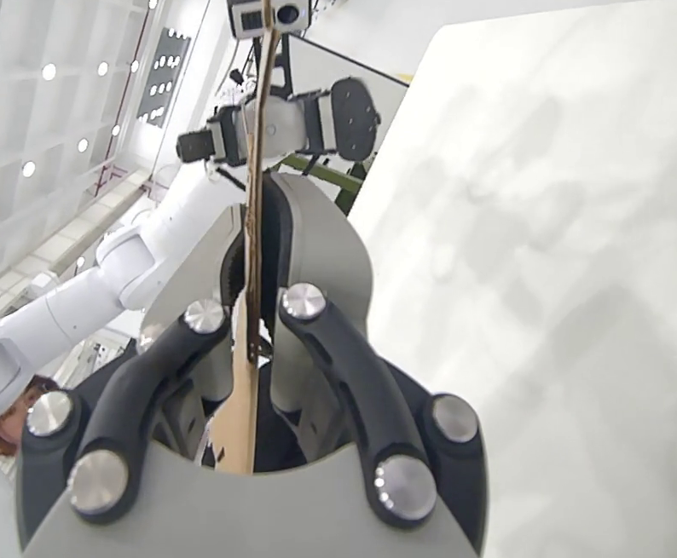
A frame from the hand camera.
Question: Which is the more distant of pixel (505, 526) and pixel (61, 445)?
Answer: That would be pixel (505, 526).

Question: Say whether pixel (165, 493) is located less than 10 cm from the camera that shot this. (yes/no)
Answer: Yes.

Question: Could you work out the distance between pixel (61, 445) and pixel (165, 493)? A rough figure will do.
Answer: The distance is about 2 cm.

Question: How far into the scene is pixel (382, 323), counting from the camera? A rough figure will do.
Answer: Somewhere near 52 cm.

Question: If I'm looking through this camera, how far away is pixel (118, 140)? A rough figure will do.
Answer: 598 cm, roughly.

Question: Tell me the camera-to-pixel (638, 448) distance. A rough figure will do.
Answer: Approximately 23 cm.

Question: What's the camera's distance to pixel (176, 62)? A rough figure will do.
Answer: About 559 cm.

